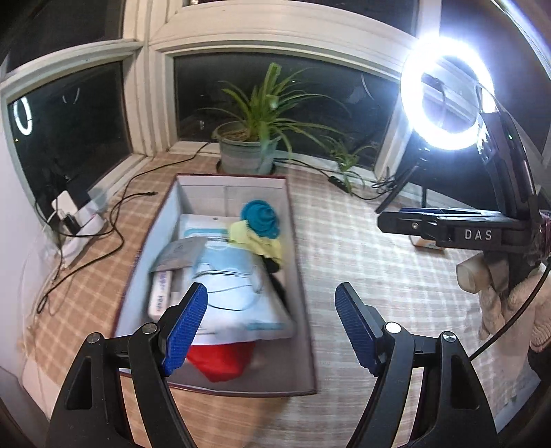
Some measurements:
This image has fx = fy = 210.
distance from camera to point (149, 246)?
23.7 cm
From point (295, 187), how far is point (385, 241)?
25.2 cm
Of point (385, 241) and point (287, 278), which sits deeper in the scene?
point (385, 241)
I need to know which of point (185, 309) and point (350, 88) is farther from the camera.
point (350, 88)
